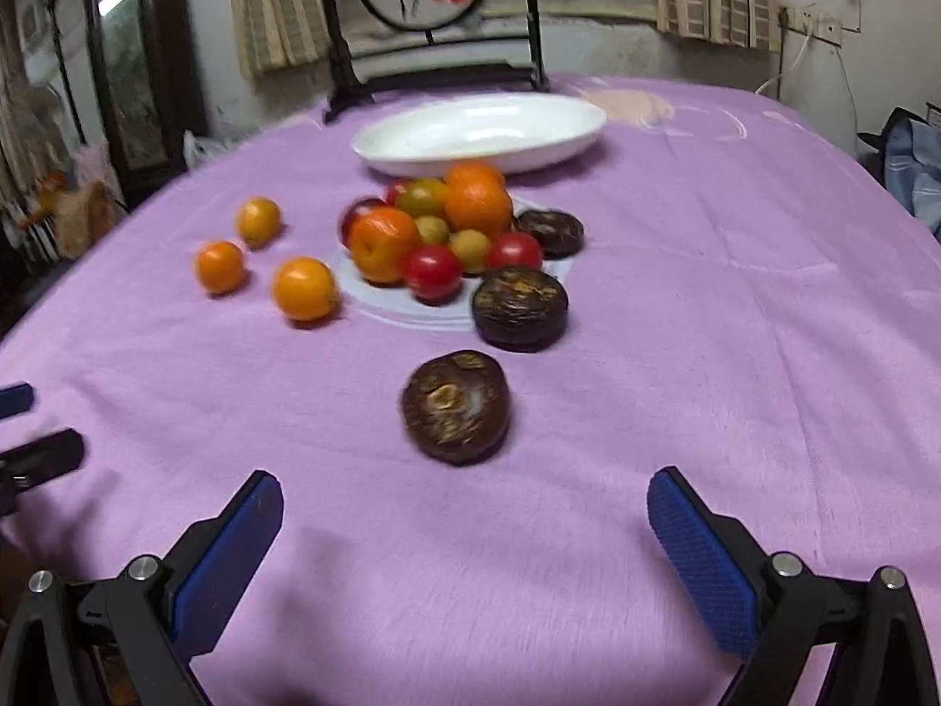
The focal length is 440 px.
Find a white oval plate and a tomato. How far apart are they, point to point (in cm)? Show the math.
White oval plate: pixel (515, 133), depth ~ 44.1 cm
Tomato: pixel (431, 268), depth ~ 22.0 cm
Gap in the image plane ~ 20.7 cm
Depth gap = 44.1 - 22.0 = 22.1 cm
Straight-line distance = sqrt(gap in the image plane**2 + depth gap**2) = sqrt(20.7**2 + 22.1**2) = 30.3 cm
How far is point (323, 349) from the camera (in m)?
0.214
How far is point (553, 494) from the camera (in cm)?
13.9
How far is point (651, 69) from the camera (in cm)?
99.3
